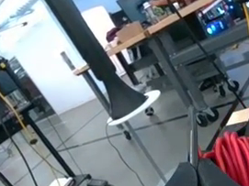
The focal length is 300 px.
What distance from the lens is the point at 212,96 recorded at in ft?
10.002

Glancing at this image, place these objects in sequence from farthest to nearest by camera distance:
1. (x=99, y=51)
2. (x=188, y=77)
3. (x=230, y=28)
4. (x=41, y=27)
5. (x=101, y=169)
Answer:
1. (x=41, y=27)
2. (x=101, y=169)
3. (x=188, y=77)
4. (x=230, y=28)
5. (x=99, y=51)

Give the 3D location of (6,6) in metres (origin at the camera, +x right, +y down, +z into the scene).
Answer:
(-2.069, -1.518, 5.828)

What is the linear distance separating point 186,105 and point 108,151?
1249mm

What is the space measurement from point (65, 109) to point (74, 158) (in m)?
2.082

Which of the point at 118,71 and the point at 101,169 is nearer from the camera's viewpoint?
the point at 118,71

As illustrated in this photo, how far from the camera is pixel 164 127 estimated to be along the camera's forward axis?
10.419 feet

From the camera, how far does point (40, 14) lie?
574.6cm

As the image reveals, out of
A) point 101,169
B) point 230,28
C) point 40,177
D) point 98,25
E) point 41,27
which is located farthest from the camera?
point 41,27

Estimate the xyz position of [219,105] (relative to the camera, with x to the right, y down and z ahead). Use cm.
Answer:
(91.1, 12.0, 276.9)

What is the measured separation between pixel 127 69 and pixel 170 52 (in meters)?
1.260

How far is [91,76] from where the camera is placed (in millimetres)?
3351

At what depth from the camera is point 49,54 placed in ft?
18.868

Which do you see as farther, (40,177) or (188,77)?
(40,177)

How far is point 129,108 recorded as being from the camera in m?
1.869

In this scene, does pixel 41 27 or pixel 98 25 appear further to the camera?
pixel 41 27

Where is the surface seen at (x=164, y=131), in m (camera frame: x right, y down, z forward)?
(0.420, 0.406, 3.089)

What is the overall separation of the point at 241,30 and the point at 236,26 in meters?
0.098

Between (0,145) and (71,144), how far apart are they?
179.0cm

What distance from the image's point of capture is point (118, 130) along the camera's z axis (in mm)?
3906

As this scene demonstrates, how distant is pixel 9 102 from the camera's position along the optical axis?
2.512m

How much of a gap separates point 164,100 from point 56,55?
2596mm

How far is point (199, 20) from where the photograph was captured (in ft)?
8.478
